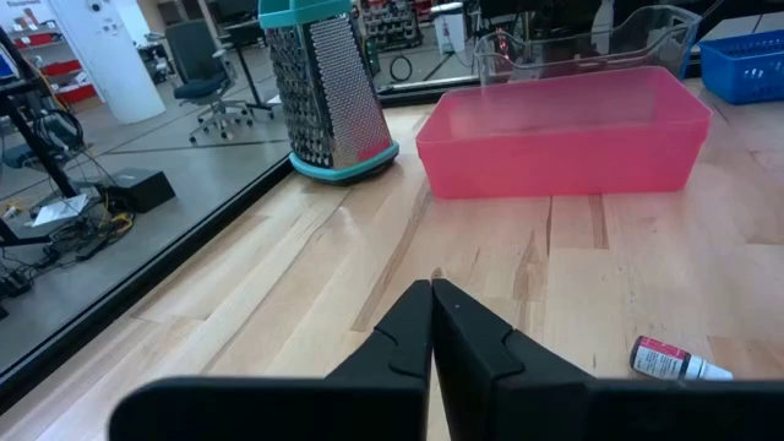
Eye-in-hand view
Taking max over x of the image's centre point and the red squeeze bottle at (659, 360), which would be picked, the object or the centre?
The object
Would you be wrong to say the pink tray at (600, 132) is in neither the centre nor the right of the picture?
Yes
